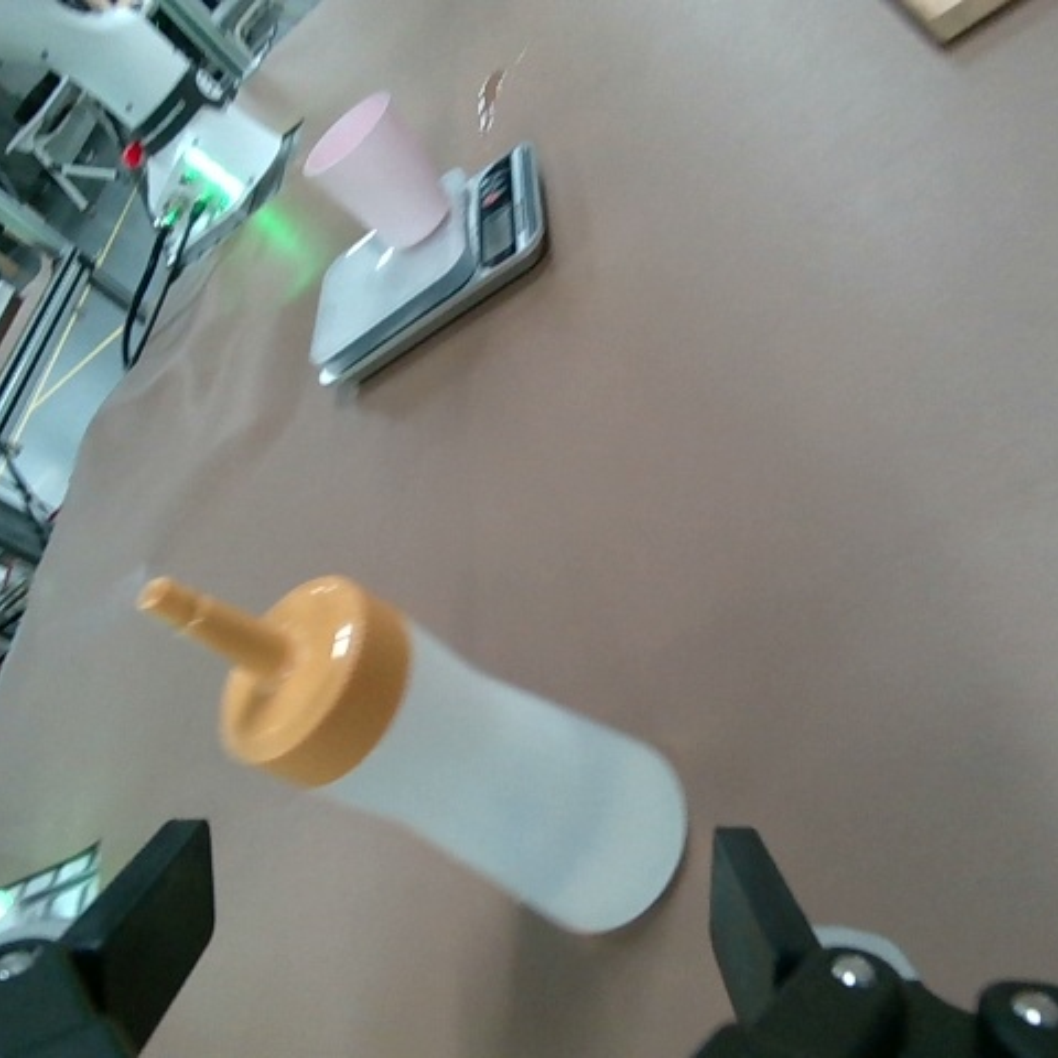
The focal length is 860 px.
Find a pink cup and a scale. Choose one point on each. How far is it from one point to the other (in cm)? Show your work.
Pink cup: at (371, 164), depth: about 56.1 cm
Scale: at (384, 298), depth: about 60.7 cm
Gap in the image plane: about 7.7 cm
Depth gap = 60.7 - 56.1 = 4.6 cm
Total distance = sqrt(gap in the image plane^2 + depth gap^2) = sqrt(7.7^2 + 4.6^2) = 9.0 cm
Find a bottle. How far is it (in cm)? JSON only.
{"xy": [347, 699], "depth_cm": 20.3}
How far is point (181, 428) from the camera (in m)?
0.827
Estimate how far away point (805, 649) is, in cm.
30.9
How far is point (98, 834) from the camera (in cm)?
54.1
